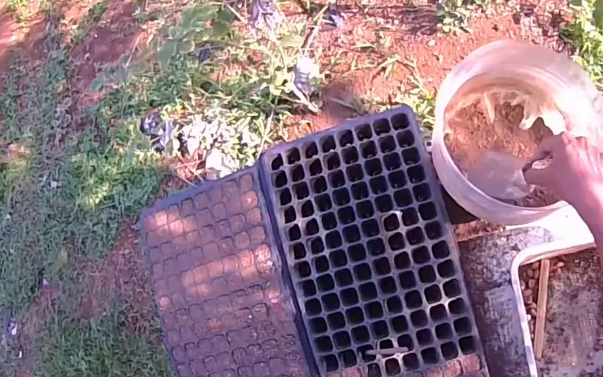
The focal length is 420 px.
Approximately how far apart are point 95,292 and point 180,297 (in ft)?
4.314

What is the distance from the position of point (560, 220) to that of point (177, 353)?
28.77 inches

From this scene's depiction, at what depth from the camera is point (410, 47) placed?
1.503m

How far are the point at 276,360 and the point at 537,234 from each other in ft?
1.615

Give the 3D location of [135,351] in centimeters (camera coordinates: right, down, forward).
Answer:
(-71.4, 62.5, 155.5)

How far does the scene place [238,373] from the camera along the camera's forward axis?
684mm

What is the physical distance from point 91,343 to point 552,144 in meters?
1.862

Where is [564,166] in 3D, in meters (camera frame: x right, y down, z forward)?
(0.297, -0.035, 0.416)

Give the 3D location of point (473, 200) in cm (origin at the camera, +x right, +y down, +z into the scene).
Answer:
(24.7, 1.4, 57.4)

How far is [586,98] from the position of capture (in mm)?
490

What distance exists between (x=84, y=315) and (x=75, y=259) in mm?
305

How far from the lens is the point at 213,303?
2.365ft

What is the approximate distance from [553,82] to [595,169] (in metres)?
0.216

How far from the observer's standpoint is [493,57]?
1.791 feet

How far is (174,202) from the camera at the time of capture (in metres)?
0.784

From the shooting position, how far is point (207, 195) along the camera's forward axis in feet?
2.504

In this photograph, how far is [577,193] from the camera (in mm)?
391

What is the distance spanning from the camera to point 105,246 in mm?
1873
